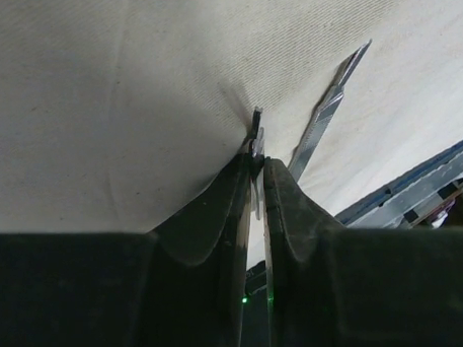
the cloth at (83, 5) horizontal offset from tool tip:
Left: 2.3 cm
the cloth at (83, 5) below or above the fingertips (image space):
Above
